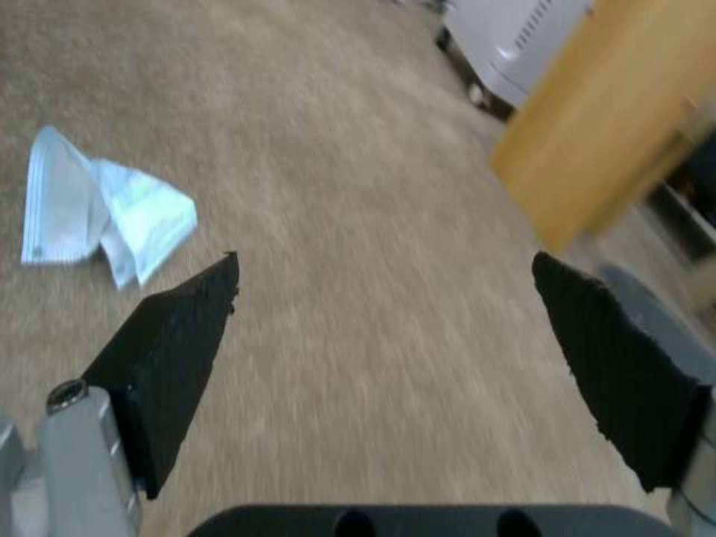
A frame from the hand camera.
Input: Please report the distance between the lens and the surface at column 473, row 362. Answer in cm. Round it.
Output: I'd estimate 47 cm.
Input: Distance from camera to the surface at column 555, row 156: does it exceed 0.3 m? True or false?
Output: True.
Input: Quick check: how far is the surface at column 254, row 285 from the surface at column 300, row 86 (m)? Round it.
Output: About 0.37 m apart.
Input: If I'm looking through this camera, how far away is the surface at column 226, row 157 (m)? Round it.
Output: Roughly 0.45 m.
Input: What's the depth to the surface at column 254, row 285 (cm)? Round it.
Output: About 37 cm.
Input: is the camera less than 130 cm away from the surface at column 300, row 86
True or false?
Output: True.
